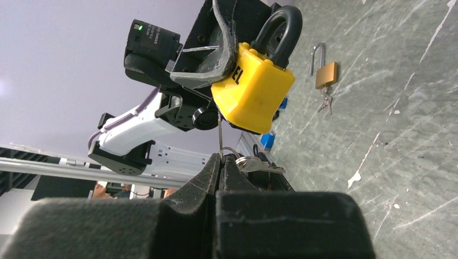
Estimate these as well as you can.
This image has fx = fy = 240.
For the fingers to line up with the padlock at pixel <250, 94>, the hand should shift 1.4 cm to the right.
